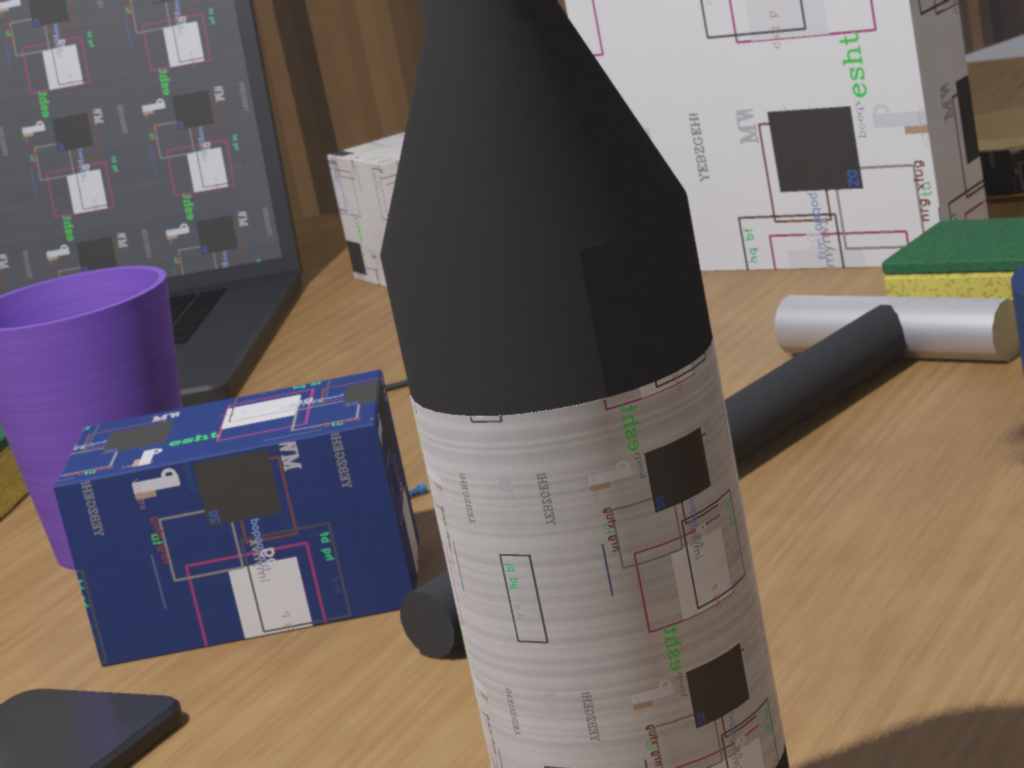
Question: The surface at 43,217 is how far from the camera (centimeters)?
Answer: 138.2 cm.

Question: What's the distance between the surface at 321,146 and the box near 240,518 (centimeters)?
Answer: 385.0 cm.

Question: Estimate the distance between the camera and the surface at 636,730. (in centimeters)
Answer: 55.6 cm.

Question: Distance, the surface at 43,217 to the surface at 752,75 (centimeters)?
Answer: 46.1 cm.

